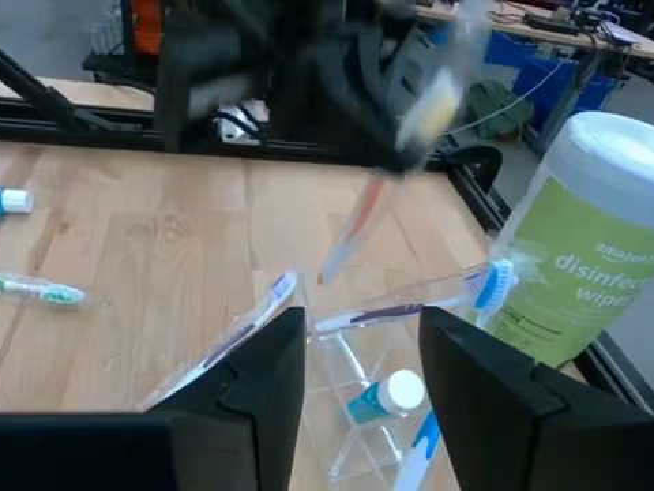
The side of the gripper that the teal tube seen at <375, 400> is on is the right.
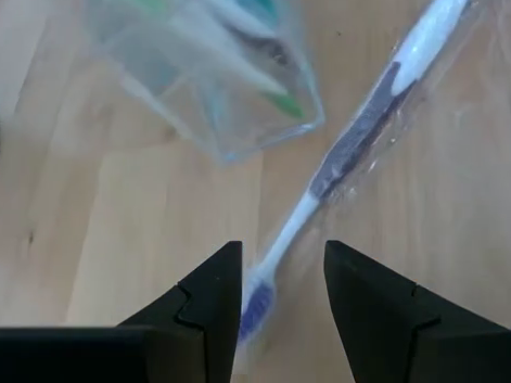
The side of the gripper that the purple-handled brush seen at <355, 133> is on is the right.
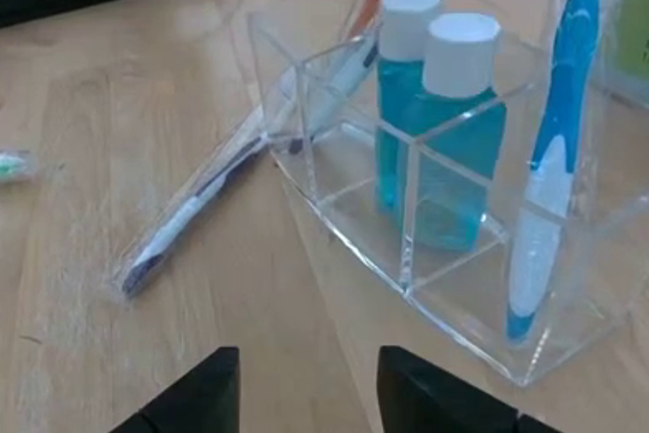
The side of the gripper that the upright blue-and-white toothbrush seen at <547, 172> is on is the right.
